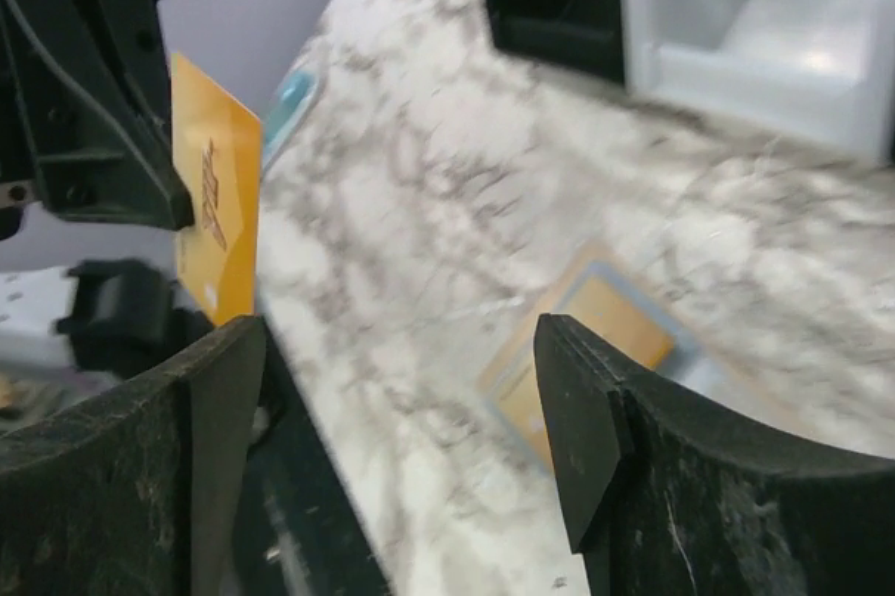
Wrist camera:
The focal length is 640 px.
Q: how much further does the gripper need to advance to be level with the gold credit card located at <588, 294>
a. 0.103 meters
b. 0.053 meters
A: a
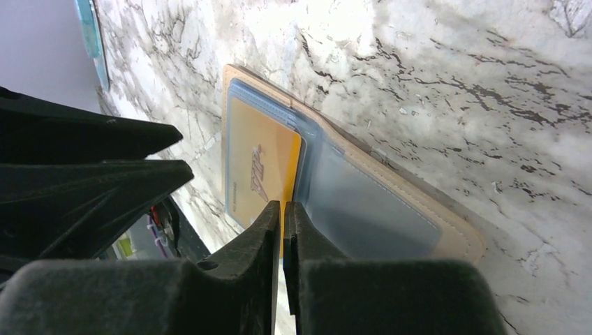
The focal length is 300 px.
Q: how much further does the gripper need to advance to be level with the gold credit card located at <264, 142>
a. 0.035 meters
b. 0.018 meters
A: a
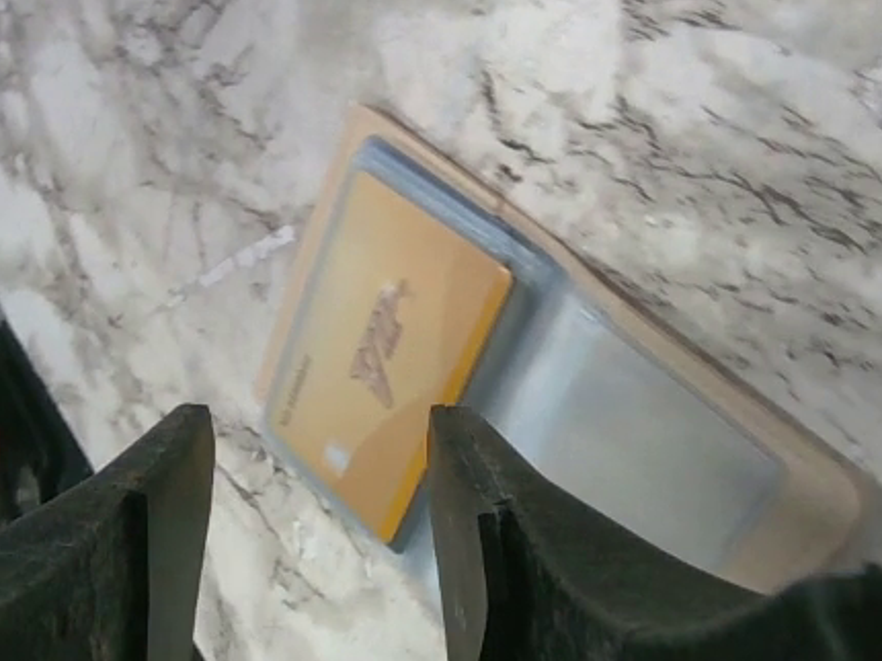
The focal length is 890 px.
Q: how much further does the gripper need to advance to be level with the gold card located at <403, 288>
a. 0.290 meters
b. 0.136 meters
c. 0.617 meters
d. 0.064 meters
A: d
